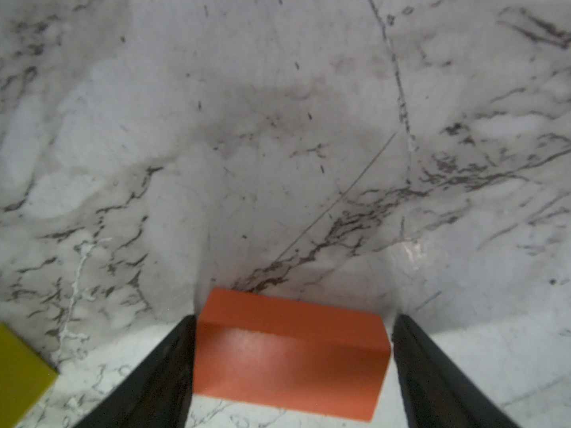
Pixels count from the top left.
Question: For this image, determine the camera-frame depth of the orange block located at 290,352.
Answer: 8.1 centimetres

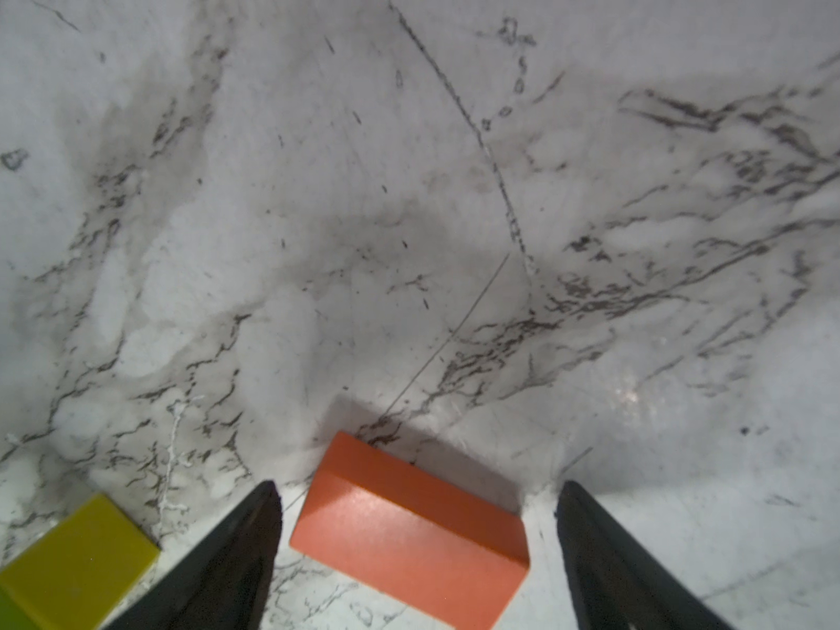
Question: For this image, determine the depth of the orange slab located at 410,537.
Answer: 9.3 centimetres

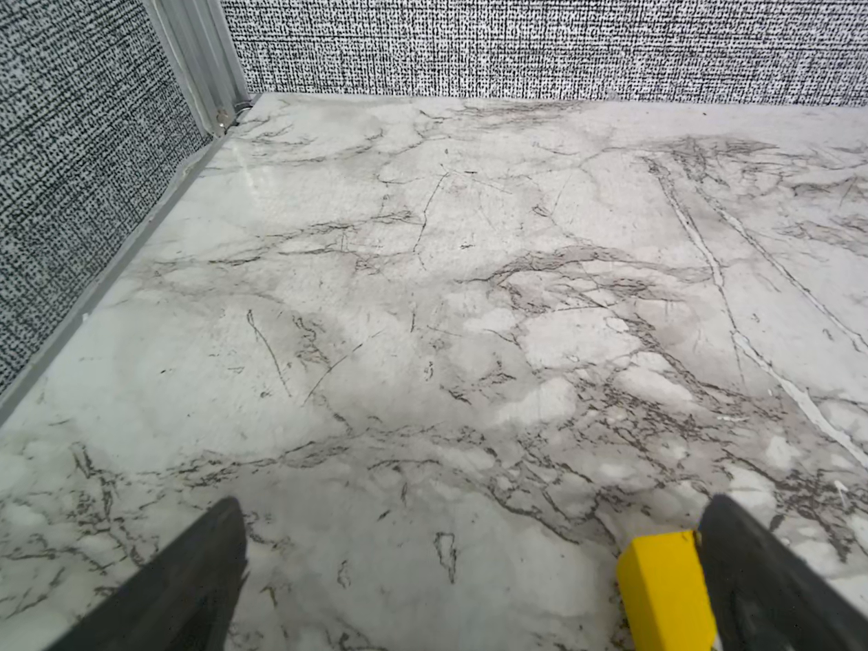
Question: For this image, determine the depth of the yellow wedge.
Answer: 13.9 centimetres

